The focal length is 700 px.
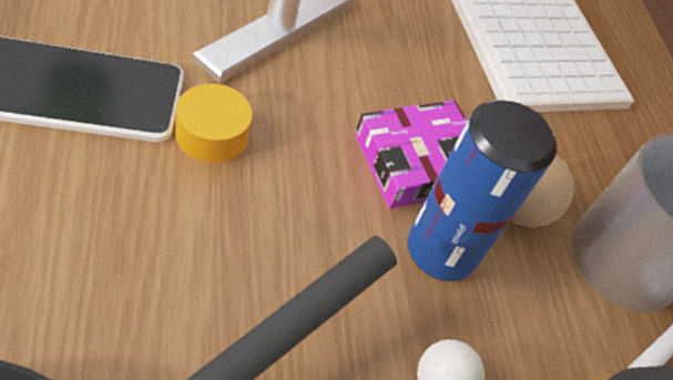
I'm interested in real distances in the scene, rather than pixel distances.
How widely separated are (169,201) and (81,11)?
0.190 metres

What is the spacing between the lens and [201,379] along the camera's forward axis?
358 mm

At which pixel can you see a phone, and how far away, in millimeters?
(62, 88), 503 millimeters

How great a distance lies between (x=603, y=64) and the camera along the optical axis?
0.630m

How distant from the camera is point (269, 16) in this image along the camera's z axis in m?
0.569

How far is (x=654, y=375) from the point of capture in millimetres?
281

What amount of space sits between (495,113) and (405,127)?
0.134 m

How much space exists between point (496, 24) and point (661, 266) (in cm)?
27.8

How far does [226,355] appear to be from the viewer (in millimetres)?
366

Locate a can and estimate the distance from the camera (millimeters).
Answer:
(480, 187), 396 millimeters

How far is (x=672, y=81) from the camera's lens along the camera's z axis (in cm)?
66.5

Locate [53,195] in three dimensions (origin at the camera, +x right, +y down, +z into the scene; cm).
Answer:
(-18.0, 0.3, 46.2)

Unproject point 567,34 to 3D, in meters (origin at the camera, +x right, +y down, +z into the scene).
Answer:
(0.216, -0.146, 0.645)

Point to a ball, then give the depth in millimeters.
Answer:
[450,373], 402 millimeters

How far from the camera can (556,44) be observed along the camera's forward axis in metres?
0.633

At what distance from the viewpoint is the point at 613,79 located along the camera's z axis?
621 mm

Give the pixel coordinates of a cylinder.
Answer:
[213,123]
